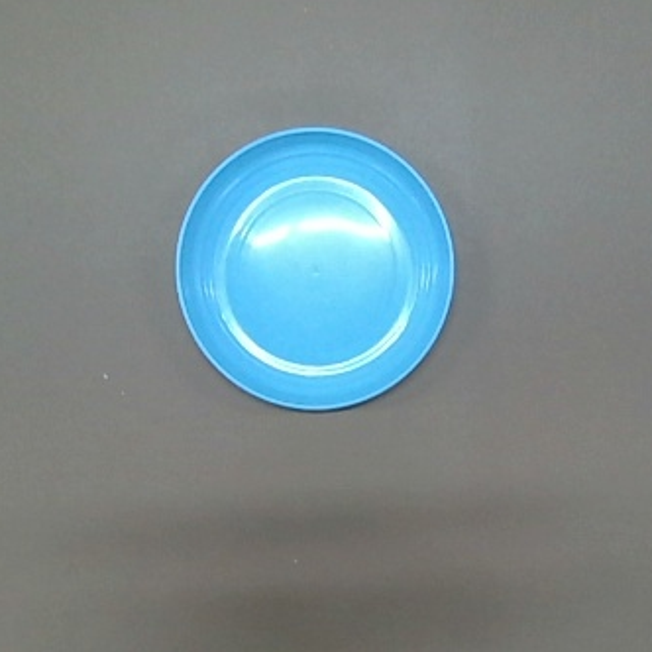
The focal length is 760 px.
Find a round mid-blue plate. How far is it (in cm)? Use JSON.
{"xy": [317, 246], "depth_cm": 55.4}
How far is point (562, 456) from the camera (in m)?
0.58
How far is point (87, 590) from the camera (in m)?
0.59
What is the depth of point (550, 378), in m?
0.57
